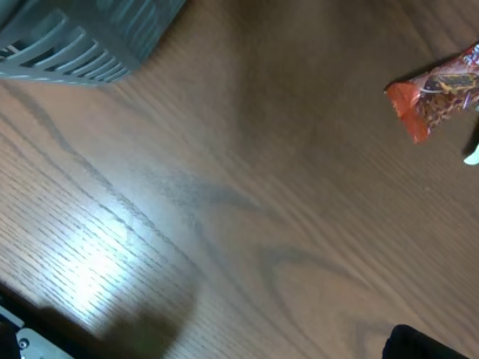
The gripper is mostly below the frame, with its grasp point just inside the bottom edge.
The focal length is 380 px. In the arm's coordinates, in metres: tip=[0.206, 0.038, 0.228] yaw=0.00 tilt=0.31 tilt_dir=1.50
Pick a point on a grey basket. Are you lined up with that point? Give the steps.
Grey basket: pixel (78, 41)
Spot straight below the gripper: (193, 210)
Offset right in the image ~ -0.046 m
Offset up in the image ~ 0.091 m
Image right, in the arm's axes = (cos(yaw), sin(yaw)) = (cos(0.00), sin(0.00)) = (1.000, 0.000)
Image up, in the arm's axes = (-sin(yaw), cos(yaw)) = (0.000, 1.000)
Move = offset right * image right + offset up * image up = -0.046 * (1.000, 0.000) + 0.091 * (0.000, 1.000) = (-0.046, 0.091) m
Goal = tip + move = (0.206, 0.038) + (-0.046, 0.091) = (0.160, 0.129) m
Distance to move = sqrt((-0.046)**2 + 0.091**2) = 0.102 m
Lined up (within 0.02 m)? 0.102 >= 0.02, so no
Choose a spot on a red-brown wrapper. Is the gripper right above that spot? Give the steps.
Red-brown wrapper: pixel (436, 94)
Spot straight below the gripper: (193, 210)
Offset right in the image ~ 0.194 m
Offset up in the image ~ 0.099 m
Image right, in the arm's axes = (cos(yaw), sin(yaw)) = (cos(0.00), sin(0.00)) = (1.000, 0.000)
Image up, in the arm's axes = (-sin(yaw), cos(yaw)) = (0.000, 1.000)
Move = offset right * image right + offset up * image up = 0.194 * (1.000, 0.000) + 0.099 * (0.000, 1.000) = (0.194, 0.099) m
Goal = tip + move = (0.206, 0.038) + (0.194, 0.099) = (0.400, 0.137) m
Distance to move = sqrt(0.194**2 + 0.099**2) = 0.218 m
Lined up (within 0.02 m)? 0.218 >= 0.02, so no
